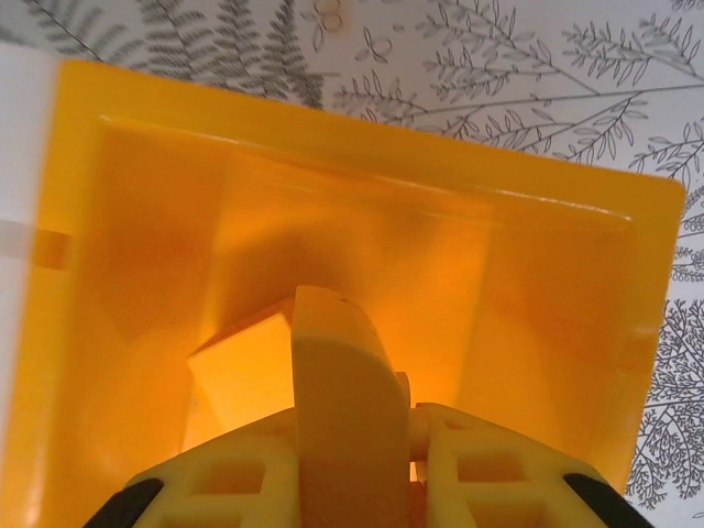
Input: What's the distance between the spot at column 41, row 361 and the spot at column 383, row 242?
A: 11 cm
B: 2 cm
C: 5 cm
Output: A: 11 cm
Input: Of the spot at column 383, row 242 and the spot at column 41, row 361, which lies nearer to the camera?
A: the spot at column 383, row 242
B: the spot at column 41, row 361
Output: B: the spot at column 41, row 361
Input: How far away does the spot at column 331, row 405 sit from the point where this was shot?
A: 39 cm
B: 22 cm
C: 12 cm
D: 7 cm
Output: D: 7 cm
Input: Would the spot at column 497, row 237 be farther from the viewpoint than the spot at column 501, row 406?
A: Yes
B: No
Output: A: Yes
Input: distance camera the spot at column 197, row 117
A: 14 cm
B: 24 cm
C: 8 cm
Output: C: 8 cm
